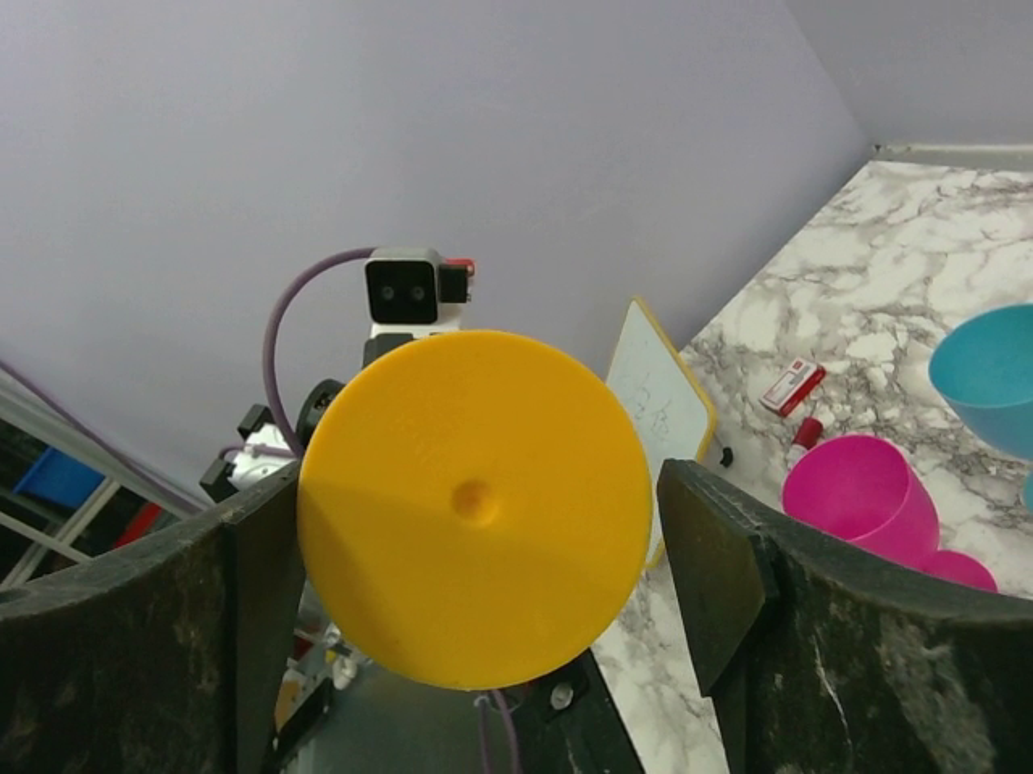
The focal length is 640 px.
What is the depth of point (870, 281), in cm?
74.4
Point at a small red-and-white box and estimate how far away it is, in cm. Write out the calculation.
Pixel: (801, 378)
Endpoints: (769, 408), (815, 363)
Apparent size = √((815 − 769)² + (408 − 363)²) = 64 px
True size ≈ 7.1 cm
Depth = focal length × true size ÷ apparent size = 640 × 7.1 ÷ 64 = 71.0 cm
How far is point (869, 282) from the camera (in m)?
0.744
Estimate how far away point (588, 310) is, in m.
0.928
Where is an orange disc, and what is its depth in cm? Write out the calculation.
Pixel: (475, 499)
Endpoints: (474, 331), (474, 687)
Apparent size = 687 − 331 = 356 px
True size ≈ 7.2 cm
Depth = focal length × true size ÷ apparent size = 640 × 7.2 ÷ 356 = 12.9 cm
